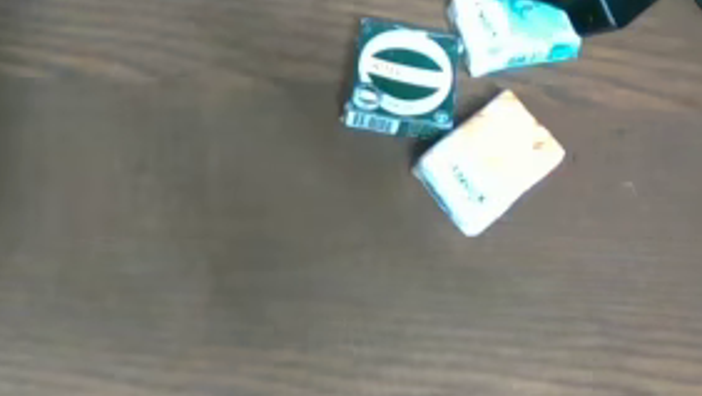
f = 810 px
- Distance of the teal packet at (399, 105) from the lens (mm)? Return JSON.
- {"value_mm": 472}
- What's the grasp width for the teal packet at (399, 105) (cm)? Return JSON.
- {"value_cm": 5.9}
